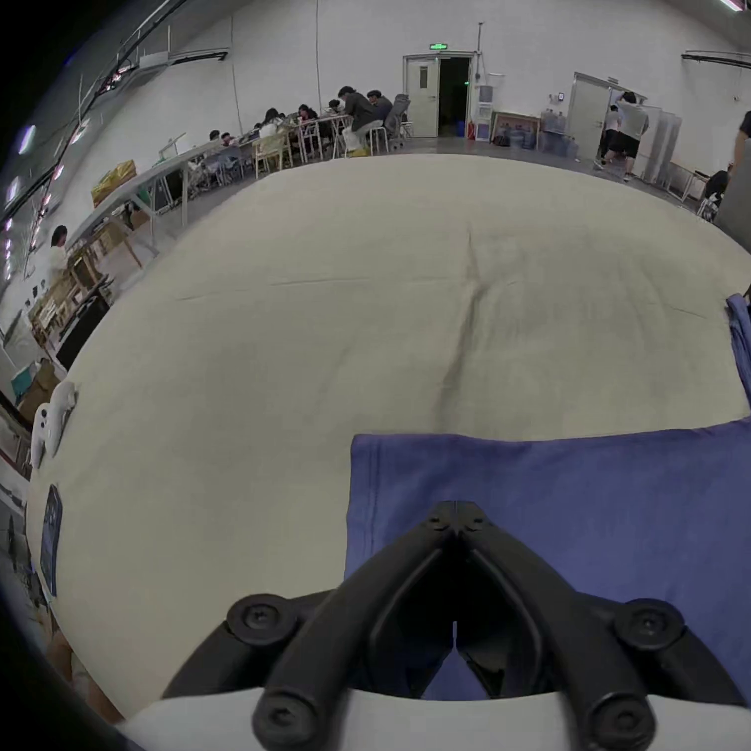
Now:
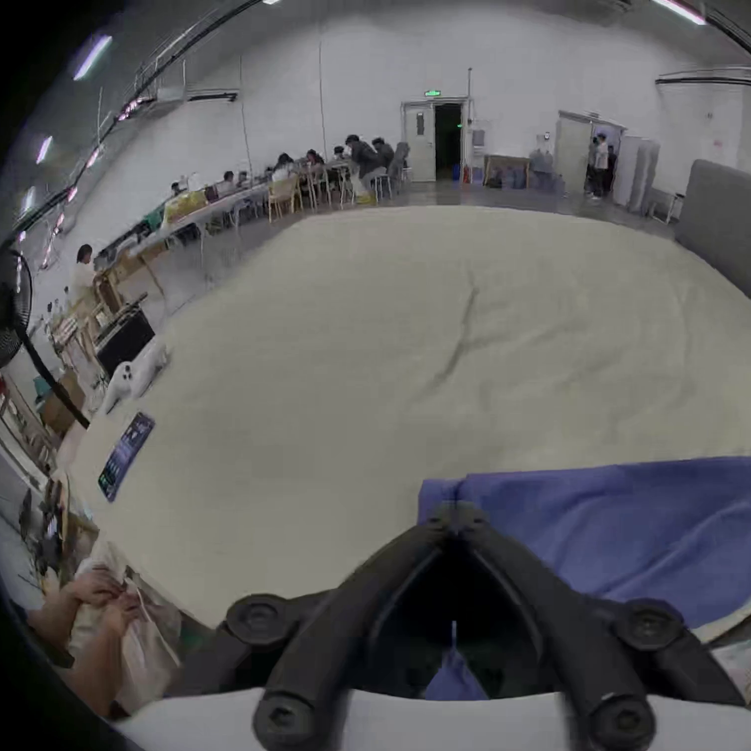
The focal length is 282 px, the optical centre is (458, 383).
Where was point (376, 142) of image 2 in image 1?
[373, 94]
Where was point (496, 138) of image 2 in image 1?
[505, 94]
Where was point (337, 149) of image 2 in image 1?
[332, 104]
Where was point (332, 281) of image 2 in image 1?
[246, 269]
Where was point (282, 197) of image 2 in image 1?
[270, 153]
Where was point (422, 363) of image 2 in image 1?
[338, 505]
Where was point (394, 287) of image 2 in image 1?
[326, 279]
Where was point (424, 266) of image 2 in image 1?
[388, 237]
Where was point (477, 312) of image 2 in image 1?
[472, 346]
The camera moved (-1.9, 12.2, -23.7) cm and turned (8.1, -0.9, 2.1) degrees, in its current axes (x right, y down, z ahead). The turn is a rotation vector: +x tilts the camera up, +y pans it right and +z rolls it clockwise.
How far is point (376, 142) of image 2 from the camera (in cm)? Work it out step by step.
Same point in image 1: (373, 94)
Lens distortion: too large to triangulate
Depth by eye: about 368.1 cm
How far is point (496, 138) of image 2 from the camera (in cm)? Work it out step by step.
Same point in image 1: (505, 94)
Lens distortion: too large to triangulate
Depth by eye: about 484.1 cm
